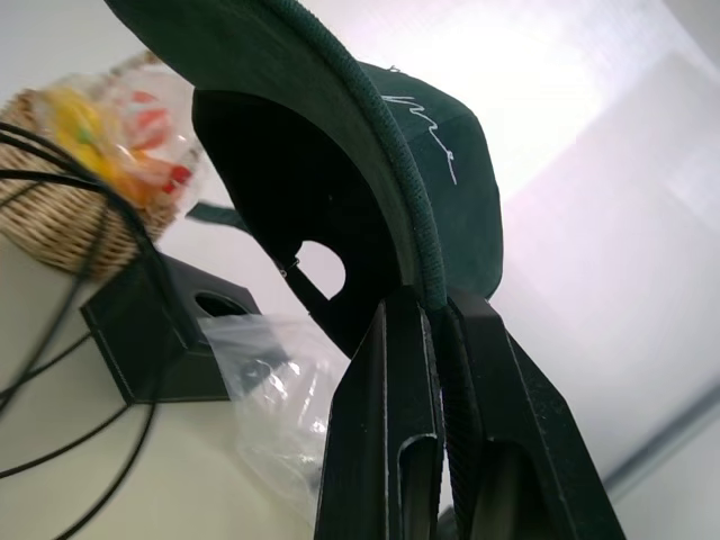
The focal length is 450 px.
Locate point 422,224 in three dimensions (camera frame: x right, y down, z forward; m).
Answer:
(0.012, -0.008, 0.082)

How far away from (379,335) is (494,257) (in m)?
0.10

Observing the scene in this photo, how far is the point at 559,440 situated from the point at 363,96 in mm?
61

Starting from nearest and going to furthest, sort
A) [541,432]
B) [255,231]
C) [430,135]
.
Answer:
[541,432]
[430,135]
[255,231]

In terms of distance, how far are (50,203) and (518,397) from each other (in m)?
0.42

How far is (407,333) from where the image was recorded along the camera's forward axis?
0.07 m

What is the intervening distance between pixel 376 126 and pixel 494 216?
102 mm

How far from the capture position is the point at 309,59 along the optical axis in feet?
0.26

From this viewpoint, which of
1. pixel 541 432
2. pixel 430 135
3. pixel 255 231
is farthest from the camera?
pixel 255 231

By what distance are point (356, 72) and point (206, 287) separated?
378mm

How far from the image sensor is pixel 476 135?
0.16 metres

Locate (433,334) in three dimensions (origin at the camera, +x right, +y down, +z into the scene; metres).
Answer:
(0.015, 0.012, 0.084)

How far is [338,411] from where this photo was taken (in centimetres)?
6.5

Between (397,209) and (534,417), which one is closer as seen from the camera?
(534,417)

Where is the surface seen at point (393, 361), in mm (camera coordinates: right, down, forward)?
(6, 14, 69)

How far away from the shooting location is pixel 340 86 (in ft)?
0.25

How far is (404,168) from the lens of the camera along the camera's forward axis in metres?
0.08

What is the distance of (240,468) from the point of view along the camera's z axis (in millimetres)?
408

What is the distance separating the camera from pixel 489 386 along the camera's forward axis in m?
0.06

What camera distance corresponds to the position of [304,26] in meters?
0.07
